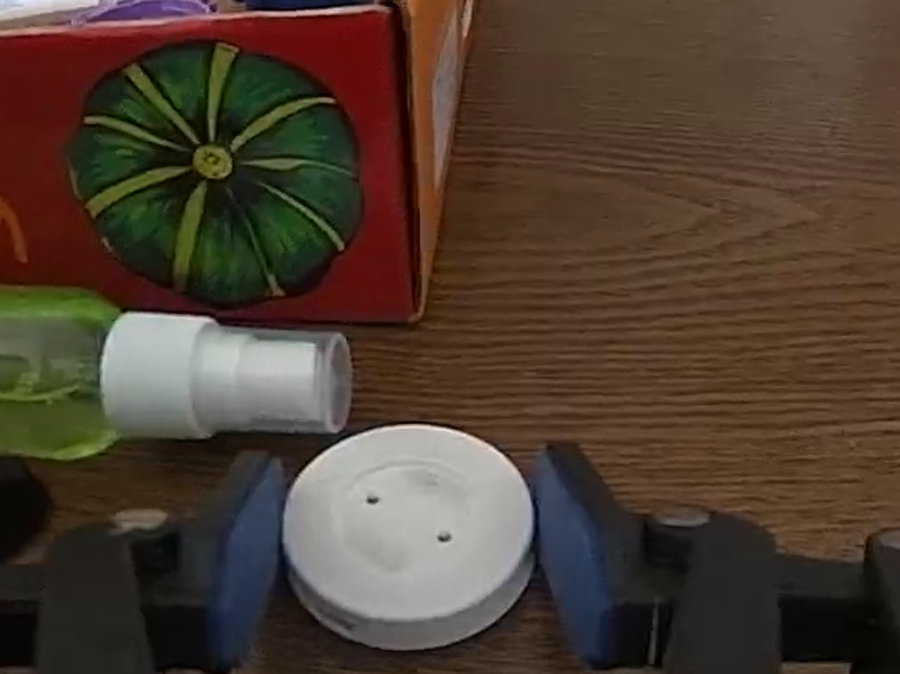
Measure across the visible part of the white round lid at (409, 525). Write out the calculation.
Actual size ≈ 3.3 cm
Opposite edges: (409, 424), (409, 652)
Apparent size = 652 - 424 = 228 px
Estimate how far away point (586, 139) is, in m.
0.267
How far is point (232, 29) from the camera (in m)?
0.173
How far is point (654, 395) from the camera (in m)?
0.190
